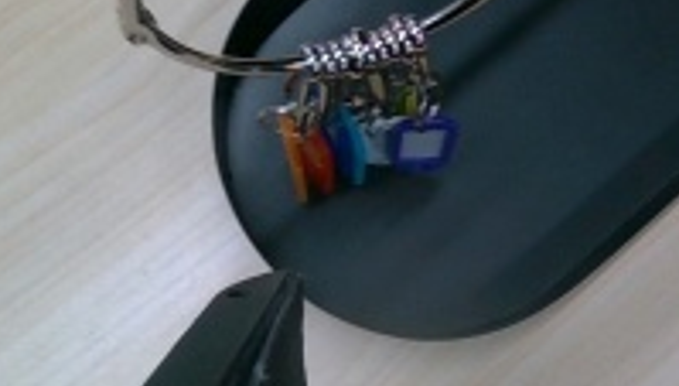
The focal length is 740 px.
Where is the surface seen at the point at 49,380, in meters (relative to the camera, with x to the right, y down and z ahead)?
(-0.102, 0.068, 0.272)

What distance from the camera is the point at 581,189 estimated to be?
11.16 inches

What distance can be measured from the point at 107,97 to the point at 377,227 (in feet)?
0.36

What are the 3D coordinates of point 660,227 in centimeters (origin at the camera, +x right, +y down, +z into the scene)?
(12.7, 1.3, 28.1)

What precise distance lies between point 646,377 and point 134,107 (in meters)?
0.22

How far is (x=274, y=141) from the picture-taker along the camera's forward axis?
28.6 cm

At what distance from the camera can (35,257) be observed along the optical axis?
11.03 inches

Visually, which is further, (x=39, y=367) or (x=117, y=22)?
(x=117, y=22)

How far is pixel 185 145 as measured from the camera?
0.943 feet

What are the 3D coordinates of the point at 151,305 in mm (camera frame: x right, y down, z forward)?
(-67, 42, 277)

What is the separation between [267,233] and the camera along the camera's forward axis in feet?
0.92

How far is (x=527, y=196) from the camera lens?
283 mm

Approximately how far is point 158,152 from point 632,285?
7.38 inches

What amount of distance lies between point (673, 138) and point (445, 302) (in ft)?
0.37

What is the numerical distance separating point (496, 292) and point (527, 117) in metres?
0.07

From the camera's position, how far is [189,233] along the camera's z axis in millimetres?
281

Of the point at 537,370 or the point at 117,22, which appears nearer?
the point at 537,370

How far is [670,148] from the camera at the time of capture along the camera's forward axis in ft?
0.94

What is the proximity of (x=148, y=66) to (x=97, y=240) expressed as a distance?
0.07 m

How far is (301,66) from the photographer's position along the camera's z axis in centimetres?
20.5
